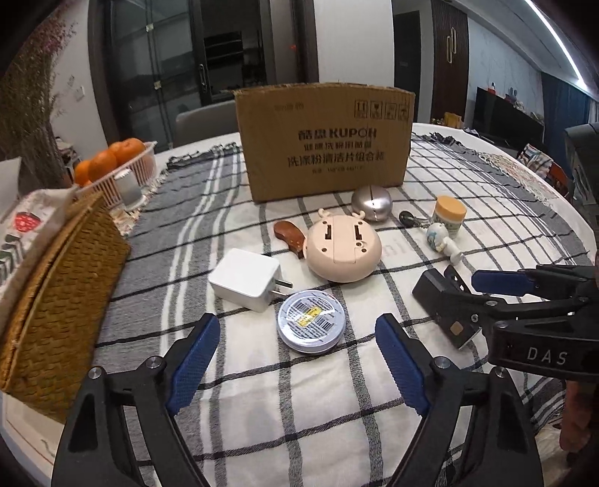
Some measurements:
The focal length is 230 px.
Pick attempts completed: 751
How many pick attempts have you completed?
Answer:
751 pick attempts
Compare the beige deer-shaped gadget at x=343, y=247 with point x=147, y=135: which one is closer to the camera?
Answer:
The beige deer-shaped gadget at x=343, y=247.
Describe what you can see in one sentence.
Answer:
A white charger, a round tin, a beige gadget with small antlers and other small items sit on a checked cloth in front of a cardboard box, with a basket of oranges to the left.
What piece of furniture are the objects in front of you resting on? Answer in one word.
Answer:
Table
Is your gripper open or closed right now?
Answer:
It is open
